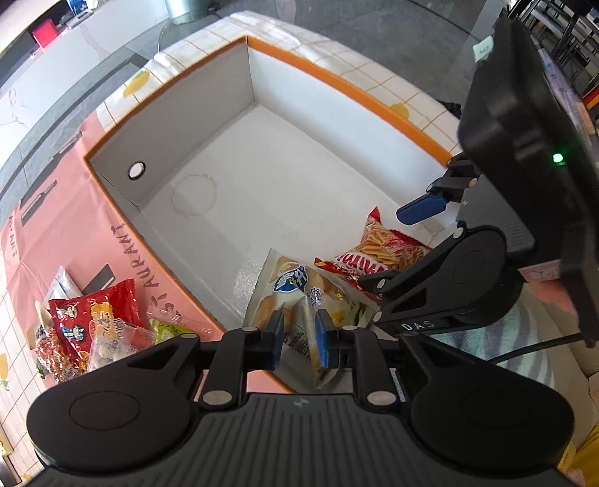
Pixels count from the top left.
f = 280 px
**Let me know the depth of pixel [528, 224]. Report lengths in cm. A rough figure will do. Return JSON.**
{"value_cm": 7}

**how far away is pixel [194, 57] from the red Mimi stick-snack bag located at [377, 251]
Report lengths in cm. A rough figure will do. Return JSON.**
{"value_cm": 44}

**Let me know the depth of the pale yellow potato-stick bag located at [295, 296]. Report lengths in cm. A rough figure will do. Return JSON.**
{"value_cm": 21}

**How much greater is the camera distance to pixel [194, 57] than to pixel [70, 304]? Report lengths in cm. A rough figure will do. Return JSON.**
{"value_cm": 16}

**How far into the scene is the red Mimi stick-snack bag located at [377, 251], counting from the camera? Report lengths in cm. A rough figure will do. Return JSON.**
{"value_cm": 23}

